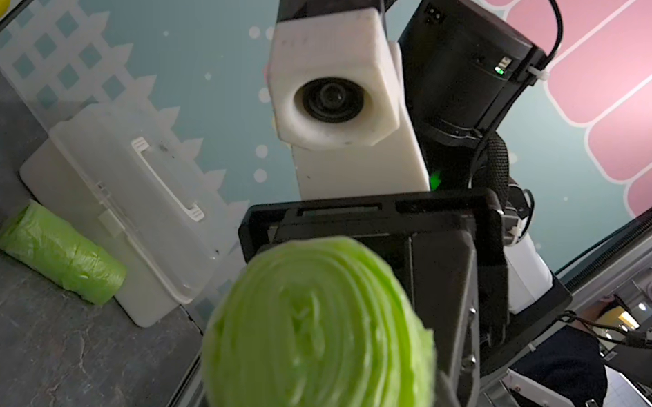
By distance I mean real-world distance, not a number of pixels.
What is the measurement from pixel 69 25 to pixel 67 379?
0.520 meters

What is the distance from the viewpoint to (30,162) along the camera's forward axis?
0.570 metres

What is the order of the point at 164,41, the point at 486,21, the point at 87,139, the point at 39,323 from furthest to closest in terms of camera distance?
the point at 164,41
the point at 87,139
the point at 39,323
the point at 486,21

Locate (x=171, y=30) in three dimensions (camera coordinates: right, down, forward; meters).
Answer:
(-0.246, -0.262, 0.708)

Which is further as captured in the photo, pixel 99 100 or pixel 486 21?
pixel 99 100

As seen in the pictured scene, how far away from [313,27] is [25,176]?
579mm

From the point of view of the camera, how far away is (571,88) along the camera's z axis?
27.19 inches

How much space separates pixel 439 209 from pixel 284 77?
0.078 metres

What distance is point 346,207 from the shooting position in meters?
0.171

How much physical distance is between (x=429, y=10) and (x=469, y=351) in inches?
5.94

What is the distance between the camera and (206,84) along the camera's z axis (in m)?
0.721

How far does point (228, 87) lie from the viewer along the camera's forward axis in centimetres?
72.0

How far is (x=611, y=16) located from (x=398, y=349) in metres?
0.770

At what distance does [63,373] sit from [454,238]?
464 mm

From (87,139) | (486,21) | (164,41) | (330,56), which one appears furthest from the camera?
(164,41)

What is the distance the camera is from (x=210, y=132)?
2.413 feet

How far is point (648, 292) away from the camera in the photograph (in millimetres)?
713

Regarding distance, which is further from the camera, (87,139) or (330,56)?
(87,139)

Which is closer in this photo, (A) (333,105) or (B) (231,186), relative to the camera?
(A) (333,105)

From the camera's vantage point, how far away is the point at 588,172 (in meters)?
0.714

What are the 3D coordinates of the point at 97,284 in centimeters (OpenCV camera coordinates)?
(-26.3, 8.4, 54.3)

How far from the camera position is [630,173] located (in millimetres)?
711

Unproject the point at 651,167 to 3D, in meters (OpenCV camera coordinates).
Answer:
(0.493, -0.055, 0.707)
